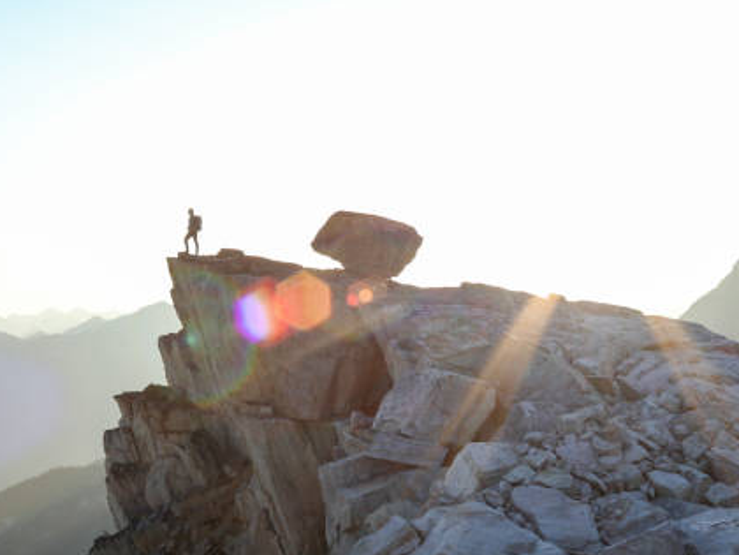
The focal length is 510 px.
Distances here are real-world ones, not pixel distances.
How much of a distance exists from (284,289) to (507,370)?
1234 centimetres

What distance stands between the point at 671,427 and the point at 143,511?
36144mm

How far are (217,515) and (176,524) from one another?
3.37 meters

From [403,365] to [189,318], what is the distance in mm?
18197

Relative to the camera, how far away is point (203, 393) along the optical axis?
3389 centimetres

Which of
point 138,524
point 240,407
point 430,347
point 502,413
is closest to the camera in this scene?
point 502,413

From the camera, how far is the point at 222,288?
2836 cm

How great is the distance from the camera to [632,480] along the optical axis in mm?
12992

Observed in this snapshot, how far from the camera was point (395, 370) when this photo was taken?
856 inches

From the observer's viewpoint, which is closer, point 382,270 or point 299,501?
point 299,501

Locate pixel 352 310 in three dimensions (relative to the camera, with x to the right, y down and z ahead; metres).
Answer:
(-0.89, 1.76, 26.06)

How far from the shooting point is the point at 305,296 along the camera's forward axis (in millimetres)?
26285

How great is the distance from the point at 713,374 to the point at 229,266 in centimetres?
2368

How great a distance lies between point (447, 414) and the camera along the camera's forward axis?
58.4 ft

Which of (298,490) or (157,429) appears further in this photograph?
(157,429)

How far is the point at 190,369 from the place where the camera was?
35107 millimetres

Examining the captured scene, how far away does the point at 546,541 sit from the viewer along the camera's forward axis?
34.5ft

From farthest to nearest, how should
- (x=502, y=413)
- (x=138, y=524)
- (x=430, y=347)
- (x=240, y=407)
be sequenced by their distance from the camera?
(x=138, y=524)
(x=240, y=407)
(x=430, y=347)
(x=502, y=413)

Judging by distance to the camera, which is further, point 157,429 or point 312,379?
point 157,429

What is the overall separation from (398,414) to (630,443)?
7.47 m

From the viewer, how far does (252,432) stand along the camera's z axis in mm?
26658

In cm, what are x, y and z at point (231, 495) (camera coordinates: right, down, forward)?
(-879, 1389, 3184)

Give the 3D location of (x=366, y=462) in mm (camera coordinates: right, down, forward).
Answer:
(-112, 6599, 17942)
